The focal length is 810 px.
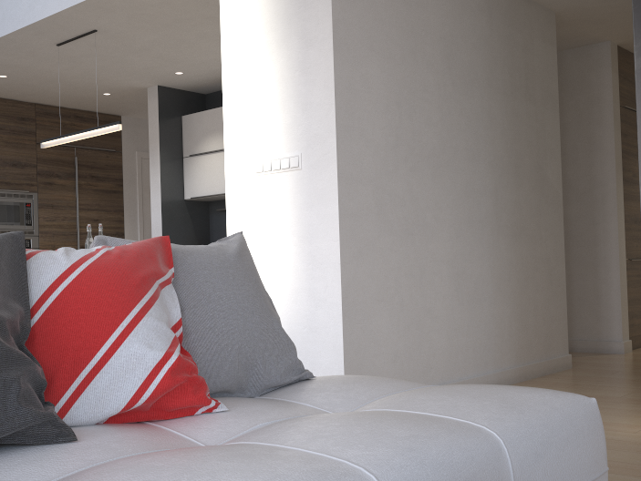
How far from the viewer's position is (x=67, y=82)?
7159mm

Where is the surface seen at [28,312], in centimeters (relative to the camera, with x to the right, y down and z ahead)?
(-58, 14, 158)

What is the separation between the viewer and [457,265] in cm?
460

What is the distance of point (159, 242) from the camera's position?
195cm

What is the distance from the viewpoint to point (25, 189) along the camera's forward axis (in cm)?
778

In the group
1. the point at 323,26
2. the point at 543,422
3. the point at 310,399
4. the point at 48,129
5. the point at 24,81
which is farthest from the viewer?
the point at 48,129

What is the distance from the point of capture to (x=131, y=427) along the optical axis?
5.21ft

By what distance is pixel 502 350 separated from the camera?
4976 mm

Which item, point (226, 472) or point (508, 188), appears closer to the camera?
point (226, 472)

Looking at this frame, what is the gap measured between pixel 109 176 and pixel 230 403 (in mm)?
7135

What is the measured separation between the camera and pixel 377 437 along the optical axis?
1461mm

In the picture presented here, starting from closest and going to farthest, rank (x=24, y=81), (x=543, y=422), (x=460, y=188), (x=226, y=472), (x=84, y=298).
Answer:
1. (x=226, y=472)
2. (x=84, y=298)
3. (x=543, y=422)
4. (x=460, y=188)
5. (x=24, y=81)

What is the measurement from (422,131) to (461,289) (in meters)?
0.93

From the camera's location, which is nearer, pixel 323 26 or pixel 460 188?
pixel 323 26

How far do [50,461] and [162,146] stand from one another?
6287 mm

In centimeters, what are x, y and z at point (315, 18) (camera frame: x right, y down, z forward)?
(-3, -106, 389)

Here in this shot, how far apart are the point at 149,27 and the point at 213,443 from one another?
4.67 m

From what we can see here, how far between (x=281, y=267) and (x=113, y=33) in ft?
8.99

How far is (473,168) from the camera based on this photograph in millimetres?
4802

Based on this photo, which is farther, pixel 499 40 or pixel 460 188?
pixel 499 40

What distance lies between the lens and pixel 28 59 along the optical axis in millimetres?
6368

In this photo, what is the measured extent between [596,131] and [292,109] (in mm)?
3610

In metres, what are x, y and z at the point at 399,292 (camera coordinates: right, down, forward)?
(0.40, 0.27, 4.14)
